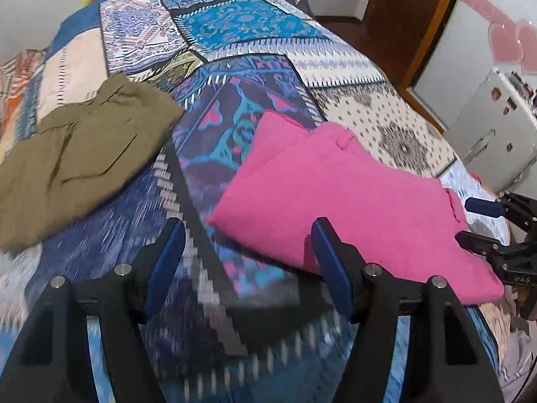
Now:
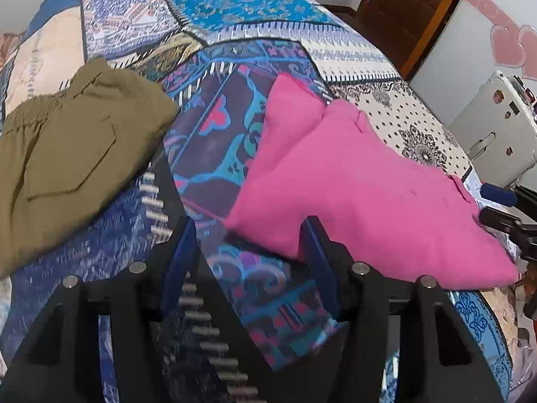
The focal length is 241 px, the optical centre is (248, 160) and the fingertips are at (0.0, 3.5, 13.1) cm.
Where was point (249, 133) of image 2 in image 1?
[237, 128]
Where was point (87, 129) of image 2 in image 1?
[113, 128]
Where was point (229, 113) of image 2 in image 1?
[222, 114]
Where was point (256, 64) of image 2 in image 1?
[245, 75]
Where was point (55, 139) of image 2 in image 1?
[86, 136]
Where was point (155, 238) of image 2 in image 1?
[163, 200]
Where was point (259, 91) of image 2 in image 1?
[246, 96]
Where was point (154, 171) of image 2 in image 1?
[165, 153]
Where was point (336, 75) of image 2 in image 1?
[318, 81]
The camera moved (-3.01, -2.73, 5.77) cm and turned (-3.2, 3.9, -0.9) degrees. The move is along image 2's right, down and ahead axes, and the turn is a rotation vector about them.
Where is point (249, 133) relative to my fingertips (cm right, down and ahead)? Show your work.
In image 1: (237, 128)
Lens distortion: small
With the camera's turn undone = (237, 128) rotated by (3.2, -3.9, 0.9) degrees = (221, 114)
Shift in x = 221 - 249 = -28 px
Pixels from centre = 221 - 248 = -27 px
Depth = (focal length * move right - pixels from centre * move ahead) / shift = (241 * (-3.01) - (-27) * 5.77) / (-28) = (-725.41 - (-155.79)) / (-28) = -569.62 / (-28) = 20.3 cm
Right of the camera = (x - centre x) * depth / focal length = (249 - 248) * 20.3 / 241 = 0.1 cm
Down from the camera = (y - centre y) * depth / focal length = (133 - 160) * 20.3 / 241 = -2.3 cm
From the fingertips = (right, down, depth) - fingertips = (0.1, -2.3, 20.3) - (0.0, 3.5, 13.1) = (0.1, -5.8, 7.2) cm
Is that point where the fingertips would close? no
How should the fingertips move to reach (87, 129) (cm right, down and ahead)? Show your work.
In image 1: (113, 128)
Lens distortion: large, but it mostly cancels out here
With the camera's turn undone = (113, 128) rotated by (3.2, -3.9, 0.9) degrees = (90, 110)
Shift in y = 110 - 129 = -19 px
Pixels from centre = 110 - 160 = -50 px
Depth = (focal length * move down - pixels from centre * move ahead) / shift = (241 * (-2.73) - (-50) * 5.77) / (-19) = (-657.93 - (-288.5)) / (-19) = -369.43 / (-19) = 19.4 cm
Right of the camera ≈ -15.6 cm
Down from the camera ≈ -3.1 cm
From the fingertips = (right, down, depth) - fingertips = (-15.6, -3.1, 19.4) - (0.0, 3.5, 13.1) = (-15.6, -6.6, 6.3) cm
Is that point where the fingertips would close? no
